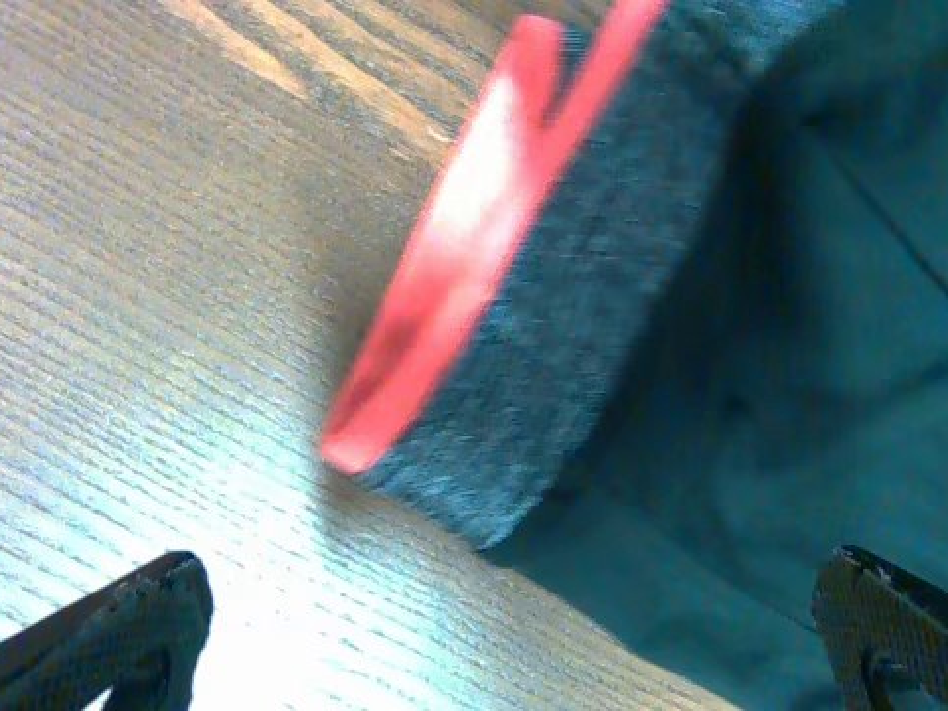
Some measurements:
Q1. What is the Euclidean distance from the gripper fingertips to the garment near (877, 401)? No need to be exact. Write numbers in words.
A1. fifteen centimetres

